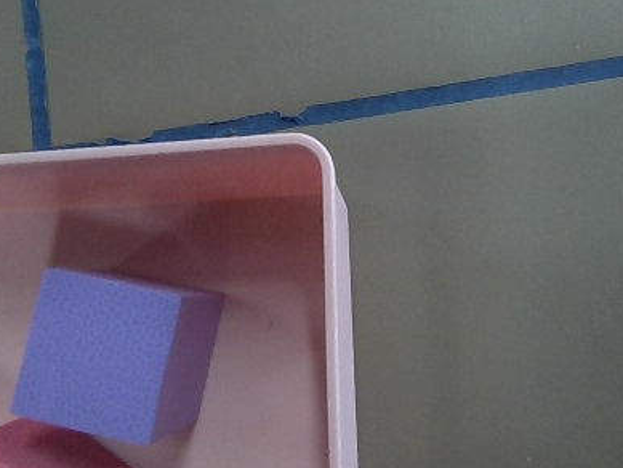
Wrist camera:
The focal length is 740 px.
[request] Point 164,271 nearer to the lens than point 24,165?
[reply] no
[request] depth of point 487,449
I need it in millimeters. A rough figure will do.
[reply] 348 millimeters
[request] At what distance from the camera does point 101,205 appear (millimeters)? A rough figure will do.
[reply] 382 millimeters
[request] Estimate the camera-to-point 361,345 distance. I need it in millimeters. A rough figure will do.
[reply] 360 millimeters
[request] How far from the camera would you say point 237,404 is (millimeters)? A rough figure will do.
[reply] 367 millimeters
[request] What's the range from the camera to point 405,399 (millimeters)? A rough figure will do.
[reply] 356 millimeters
